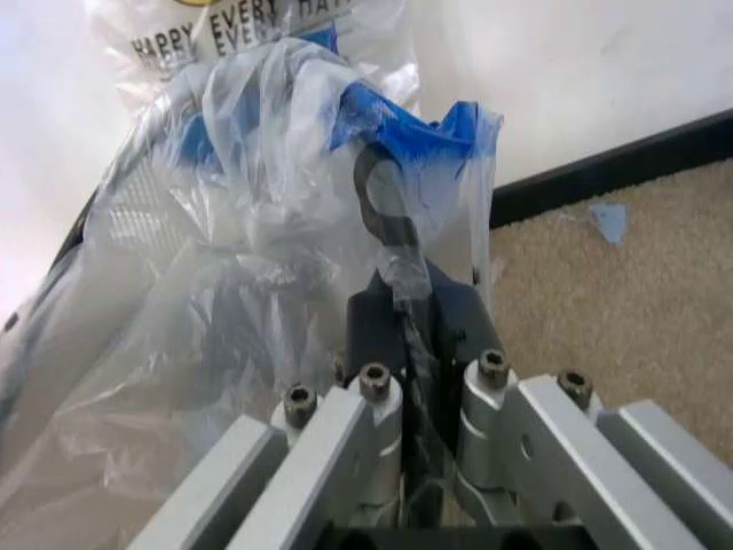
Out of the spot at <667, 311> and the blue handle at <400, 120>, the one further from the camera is the spot at <667, 311>.
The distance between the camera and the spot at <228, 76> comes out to 144mm.
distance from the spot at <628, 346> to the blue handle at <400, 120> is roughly 402mm
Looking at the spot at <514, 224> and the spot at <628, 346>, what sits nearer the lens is the spot at <628, 346>.
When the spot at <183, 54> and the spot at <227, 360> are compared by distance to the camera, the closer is the spot at <227, 360>.
